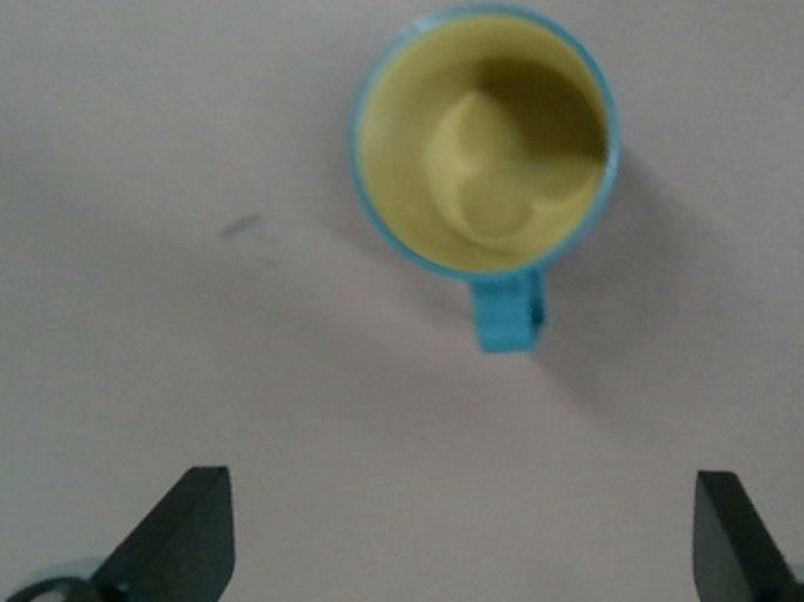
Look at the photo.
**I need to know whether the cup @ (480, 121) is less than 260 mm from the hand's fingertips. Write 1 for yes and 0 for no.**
1

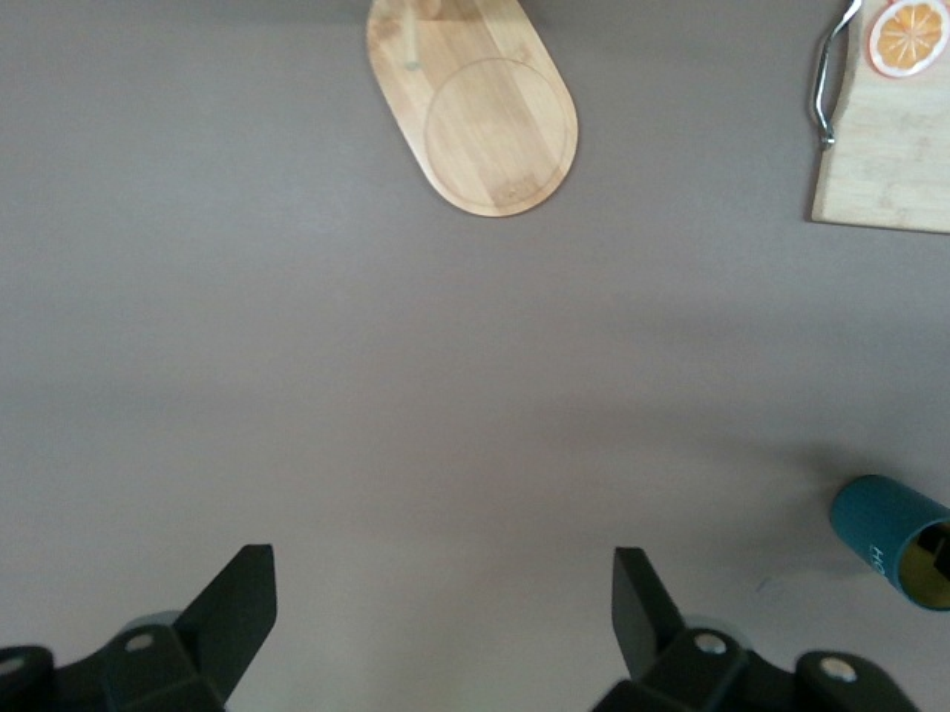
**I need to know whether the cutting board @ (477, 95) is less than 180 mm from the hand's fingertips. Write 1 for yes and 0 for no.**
0

